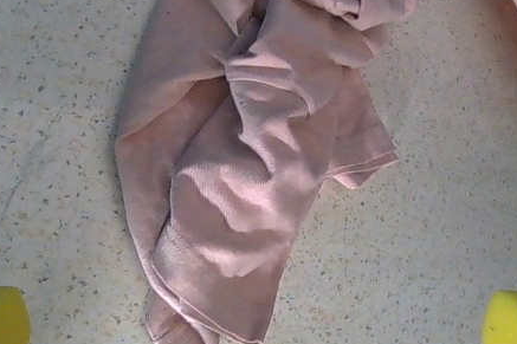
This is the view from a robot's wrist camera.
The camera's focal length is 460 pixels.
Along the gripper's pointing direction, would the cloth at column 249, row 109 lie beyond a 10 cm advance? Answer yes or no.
yes
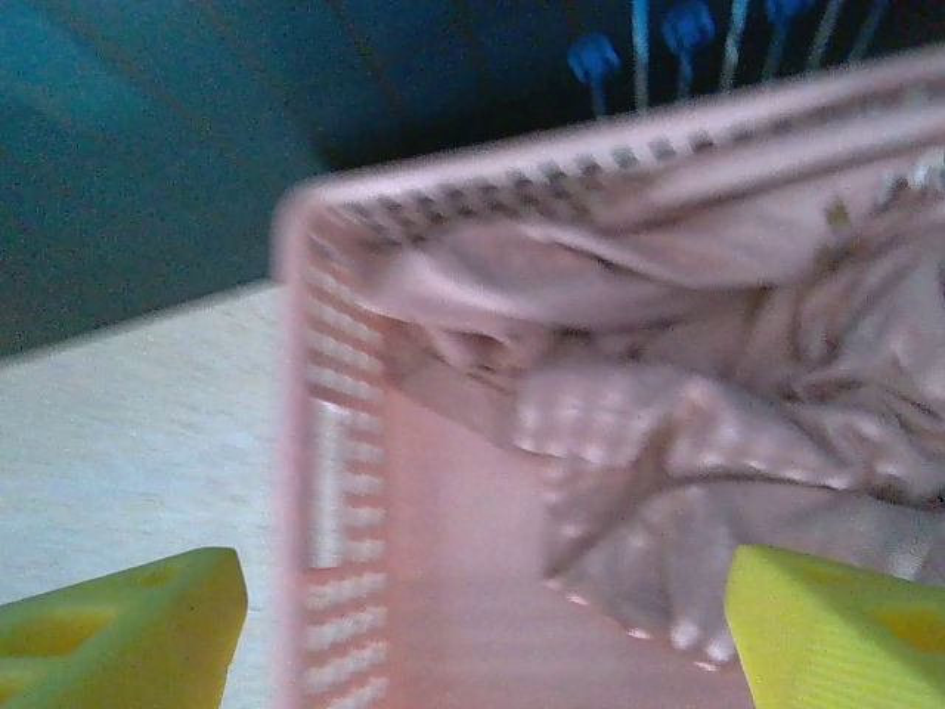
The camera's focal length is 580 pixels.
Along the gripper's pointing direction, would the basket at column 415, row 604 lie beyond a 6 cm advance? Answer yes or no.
yes
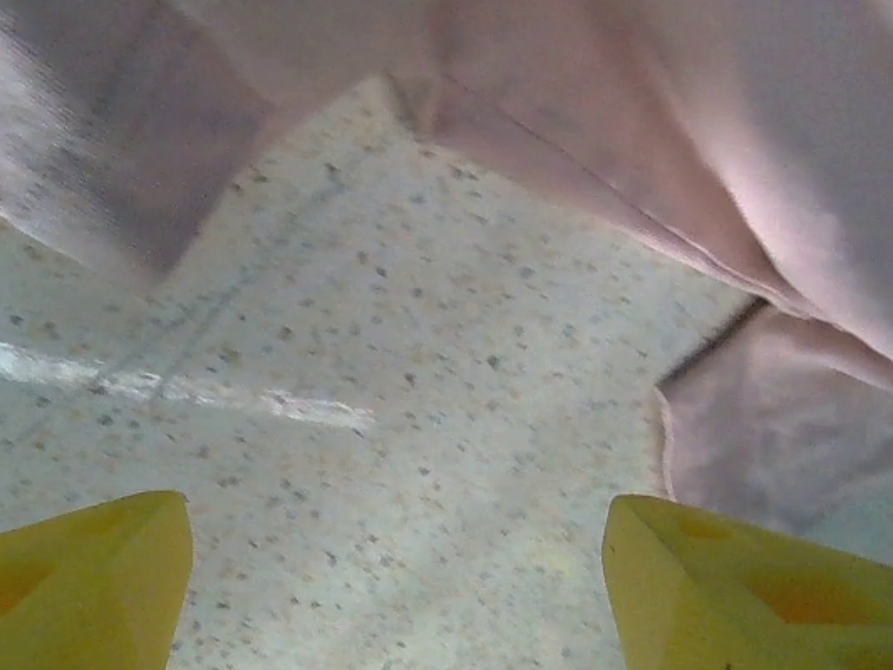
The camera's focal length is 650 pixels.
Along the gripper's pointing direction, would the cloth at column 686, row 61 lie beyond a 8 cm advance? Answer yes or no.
yes
